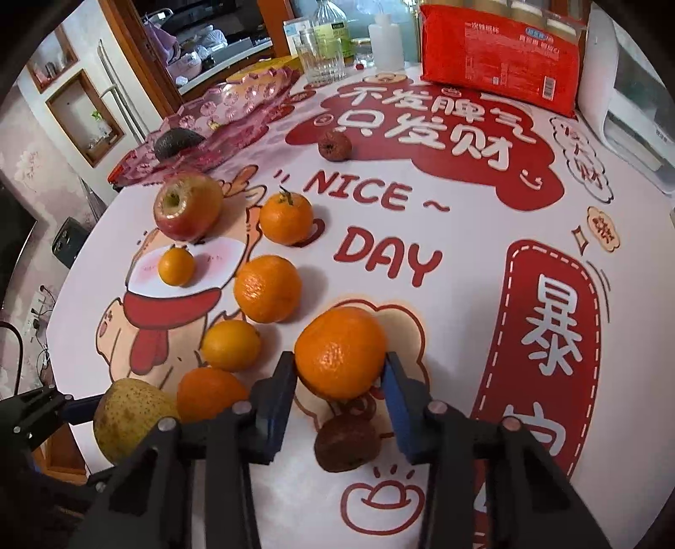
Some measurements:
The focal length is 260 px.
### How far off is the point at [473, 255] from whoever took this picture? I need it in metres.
0.159

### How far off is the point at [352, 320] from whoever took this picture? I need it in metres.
0.113

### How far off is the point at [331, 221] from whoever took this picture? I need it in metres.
0.195

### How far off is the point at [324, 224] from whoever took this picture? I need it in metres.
0.194

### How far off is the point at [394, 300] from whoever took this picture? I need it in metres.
0.157

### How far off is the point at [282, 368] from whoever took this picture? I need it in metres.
0.104

